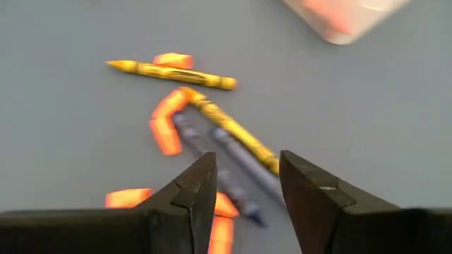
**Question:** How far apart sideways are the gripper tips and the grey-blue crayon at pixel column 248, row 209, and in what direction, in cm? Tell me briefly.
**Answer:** Probably 0.4 cm to the right.

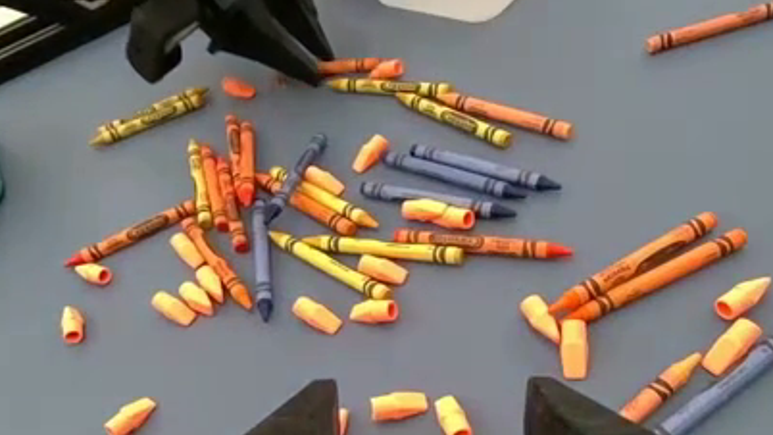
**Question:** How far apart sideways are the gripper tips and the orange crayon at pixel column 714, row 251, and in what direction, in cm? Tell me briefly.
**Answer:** Probably 14.0 cm to the right.

